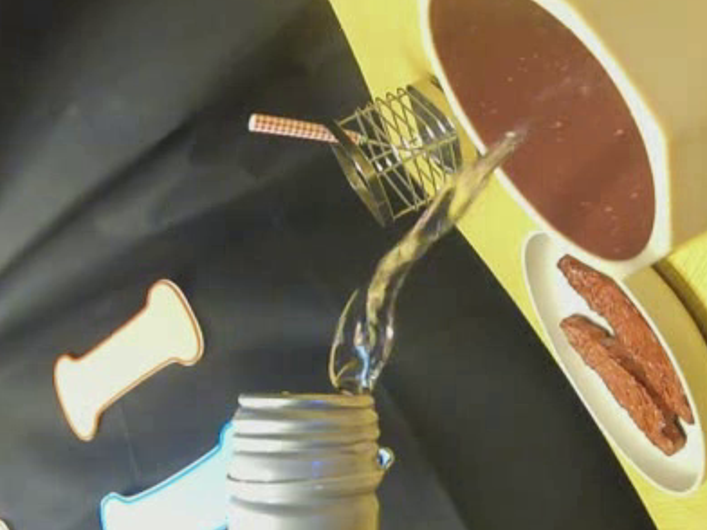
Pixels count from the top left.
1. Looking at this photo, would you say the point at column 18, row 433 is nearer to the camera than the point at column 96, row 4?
no
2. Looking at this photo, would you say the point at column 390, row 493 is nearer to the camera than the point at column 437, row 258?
yes
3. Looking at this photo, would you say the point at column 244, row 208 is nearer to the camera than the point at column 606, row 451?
no
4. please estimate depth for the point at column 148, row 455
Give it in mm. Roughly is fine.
705 millimetres
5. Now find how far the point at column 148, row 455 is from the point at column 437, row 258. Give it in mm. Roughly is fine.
473 millimetres
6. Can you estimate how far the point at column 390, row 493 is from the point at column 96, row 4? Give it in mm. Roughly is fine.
820 millimetres
